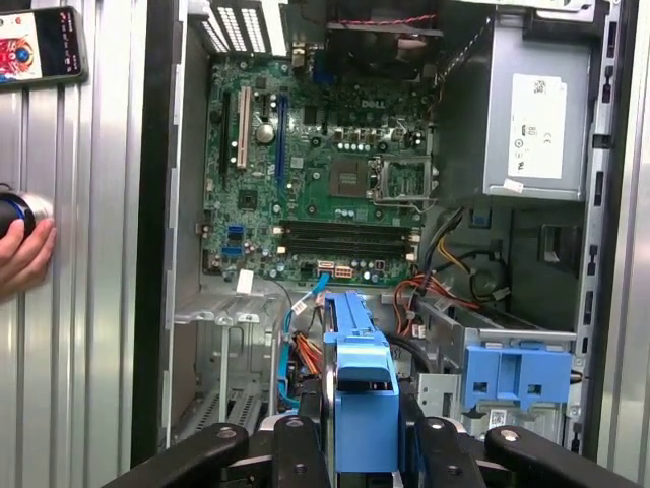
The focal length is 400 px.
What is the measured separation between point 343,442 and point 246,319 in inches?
7.55

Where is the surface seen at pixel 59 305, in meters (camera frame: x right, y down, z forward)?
(-0.309, 0.066, 0.463)

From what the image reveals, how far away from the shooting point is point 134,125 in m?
0.456

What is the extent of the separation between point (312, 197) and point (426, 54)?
181mm

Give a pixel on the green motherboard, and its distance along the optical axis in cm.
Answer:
(325,173), 44.5 cm

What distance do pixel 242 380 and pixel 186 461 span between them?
39.3cm

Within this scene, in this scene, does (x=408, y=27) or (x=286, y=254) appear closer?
(x=408, y=27)

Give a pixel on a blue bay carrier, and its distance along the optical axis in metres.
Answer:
(518,371), 0.305 metres

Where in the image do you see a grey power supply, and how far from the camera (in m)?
(538,122), 0.309 m

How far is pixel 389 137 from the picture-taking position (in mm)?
444

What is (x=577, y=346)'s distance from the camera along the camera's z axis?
1.008 feet

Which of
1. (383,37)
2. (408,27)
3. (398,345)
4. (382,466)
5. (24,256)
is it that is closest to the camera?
(382,466)

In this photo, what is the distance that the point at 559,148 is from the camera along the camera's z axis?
0.310 meters

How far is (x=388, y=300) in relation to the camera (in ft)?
1.503

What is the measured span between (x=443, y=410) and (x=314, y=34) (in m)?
0.350

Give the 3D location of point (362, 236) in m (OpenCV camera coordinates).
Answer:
(0.041, -0.014, 0.445)

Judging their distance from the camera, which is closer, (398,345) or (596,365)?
(596,365)

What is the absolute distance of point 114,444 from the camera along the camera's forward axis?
1.543ft

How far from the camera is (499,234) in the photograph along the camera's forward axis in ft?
1.520

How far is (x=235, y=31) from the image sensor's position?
38.0cm

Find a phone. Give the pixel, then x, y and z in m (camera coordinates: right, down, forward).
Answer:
(41,46), at (-0.310, -0.221, 0.434)

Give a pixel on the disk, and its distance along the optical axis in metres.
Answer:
[361,390], 0.136 metres
